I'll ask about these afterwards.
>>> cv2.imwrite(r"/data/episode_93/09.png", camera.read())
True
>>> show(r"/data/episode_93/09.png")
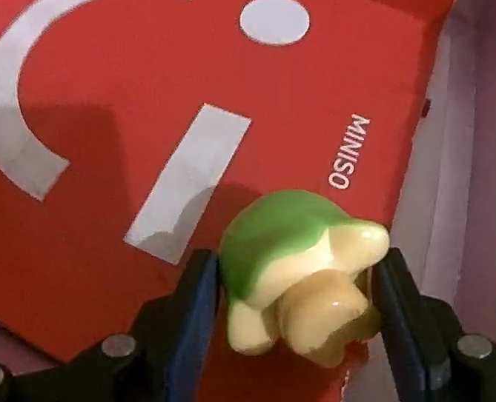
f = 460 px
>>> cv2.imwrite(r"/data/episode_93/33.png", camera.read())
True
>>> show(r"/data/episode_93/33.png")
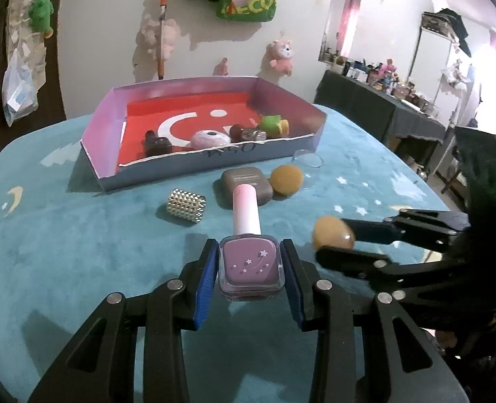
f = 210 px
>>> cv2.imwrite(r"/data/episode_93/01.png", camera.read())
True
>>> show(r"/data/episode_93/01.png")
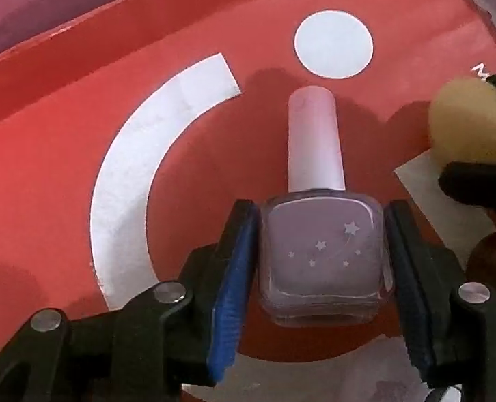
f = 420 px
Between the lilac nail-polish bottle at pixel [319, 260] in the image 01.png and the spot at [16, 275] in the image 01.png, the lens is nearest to the lilac nail-polish bottle at pixel [319, 260] in the image 01.png.
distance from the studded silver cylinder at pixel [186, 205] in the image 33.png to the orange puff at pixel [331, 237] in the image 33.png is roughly 12 centimetres
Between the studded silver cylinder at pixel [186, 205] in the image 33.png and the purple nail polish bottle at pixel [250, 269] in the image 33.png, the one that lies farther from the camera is the studded silver cylinder.
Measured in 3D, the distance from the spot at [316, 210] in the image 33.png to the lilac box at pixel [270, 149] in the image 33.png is 10 centimetres.
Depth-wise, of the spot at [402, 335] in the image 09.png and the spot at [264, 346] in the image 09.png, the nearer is the spot at [402, 335] in the image 09.png.
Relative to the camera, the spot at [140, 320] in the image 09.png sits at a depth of 9 centimetres.
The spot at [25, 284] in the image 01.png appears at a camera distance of 14 centimetres.
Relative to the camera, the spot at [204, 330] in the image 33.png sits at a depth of 12 centimetres.
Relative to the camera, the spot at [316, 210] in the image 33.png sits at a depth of 22 centimetres.
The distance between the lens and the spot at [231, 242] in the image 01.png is 10 centimetres.
